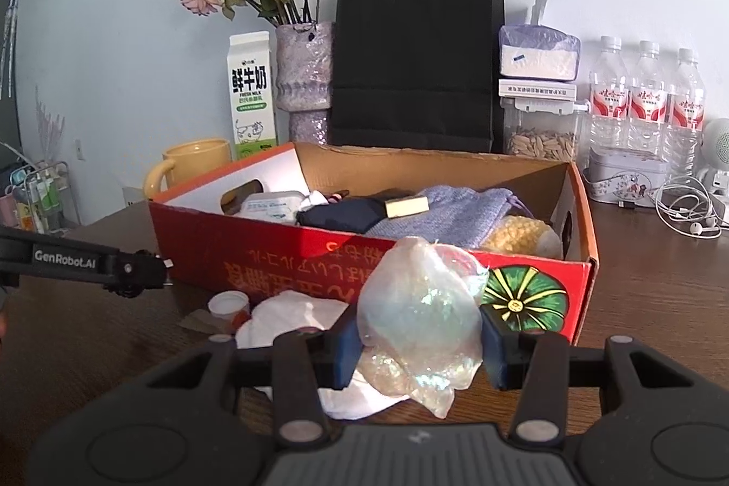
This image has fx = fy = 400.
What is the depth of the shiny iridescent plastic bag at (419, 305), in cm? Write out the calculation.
Physical size ≈ 5.6 cm
Opposite edges: (418, 403), (420, 237)
Apparent size = √((420 - 418)² + (403 - 237)²) = 166 px
Distance = focal length · physical size / apparent size = 400 · 5.6 / 166 = 13.5 cm
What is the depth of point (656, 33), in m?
0.49
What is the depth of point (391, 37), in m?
0.54
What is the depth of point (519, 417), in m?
0.06
